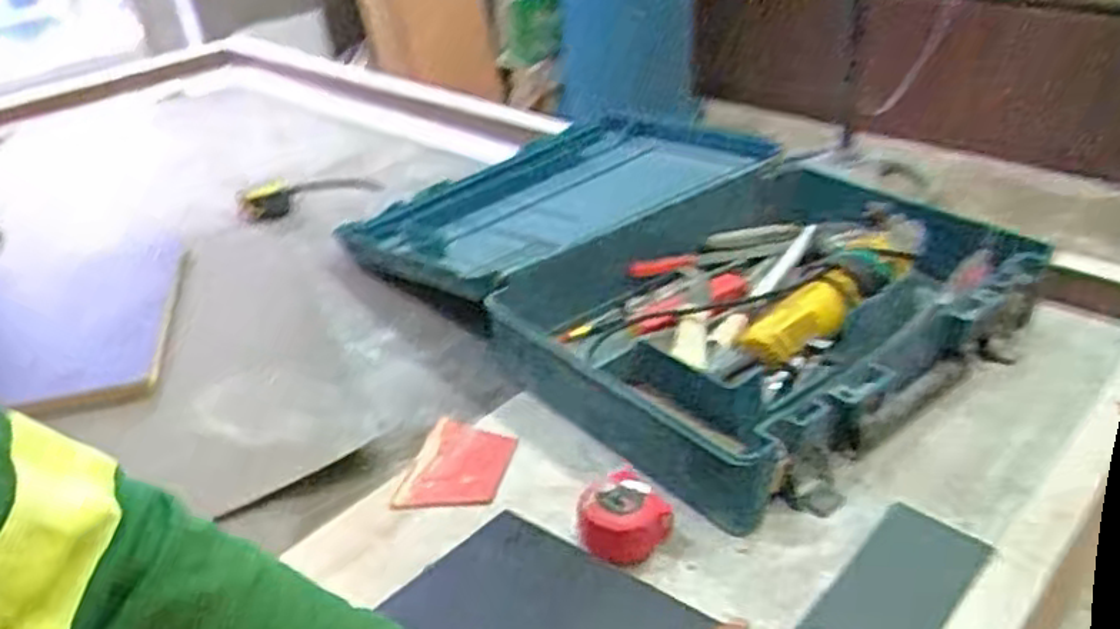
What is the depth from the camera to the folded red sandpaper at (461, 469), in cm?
79.2
